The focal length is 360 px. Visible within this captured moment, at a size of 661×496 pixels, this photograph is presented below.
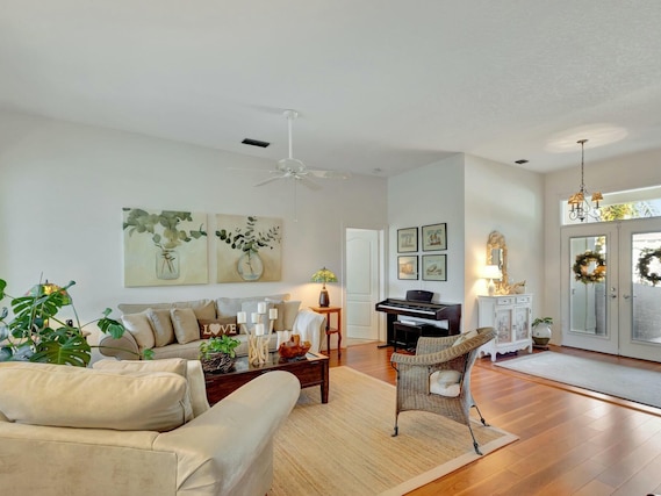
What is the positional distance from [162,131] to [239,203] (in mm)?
1407

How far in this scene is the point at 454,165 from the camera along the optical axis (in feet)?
17.9

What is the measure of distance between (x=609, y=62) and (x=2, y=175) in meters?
6.07

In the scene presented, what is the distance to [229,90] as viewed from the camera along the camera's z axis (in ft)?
11.3

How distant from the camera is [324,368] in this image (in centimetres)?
359

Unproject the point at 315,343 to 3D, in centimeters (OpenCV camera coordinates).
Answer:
(-19, 126, 471)

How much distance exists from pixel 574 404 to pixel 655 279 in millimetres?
2967

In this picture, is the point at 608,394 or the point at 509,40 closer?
the point at 509,40

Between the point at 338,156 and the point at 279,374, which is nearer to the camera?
the point at 279,374

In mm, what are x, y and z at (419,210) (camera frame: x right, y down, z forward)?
(1555, -644, 6104)

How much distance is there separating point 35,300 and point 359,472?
251 cm

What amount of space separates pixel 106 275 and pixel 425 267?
4.61 m

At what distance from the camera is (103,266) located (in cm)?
456

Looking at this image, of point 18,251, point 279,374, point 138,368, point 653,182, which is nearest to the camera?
point 138,368

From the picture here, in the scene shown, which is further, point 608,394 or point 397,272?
point 397,272

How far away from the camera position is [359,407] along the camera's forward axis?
11.5 feet

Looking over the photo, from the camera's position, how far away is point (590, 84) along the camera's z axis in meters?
3.16

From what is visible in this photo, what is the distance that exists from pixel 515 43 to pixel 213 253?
4383 millimetres

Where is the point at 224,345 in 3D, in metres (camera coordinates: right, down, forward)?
(-0.95, 0.88, 3.24)

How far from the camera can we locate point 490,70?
9.83 feet

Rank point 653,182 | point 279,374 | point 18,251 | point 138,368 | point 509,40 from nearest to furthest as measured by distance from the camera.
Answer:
point 138,368 < point 279,374 < point 509,40 < point 18,251 < point 653,182

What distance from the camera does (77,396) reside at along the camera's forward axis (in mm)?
1348

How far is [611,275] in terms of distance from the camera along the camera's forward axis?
17.8ft
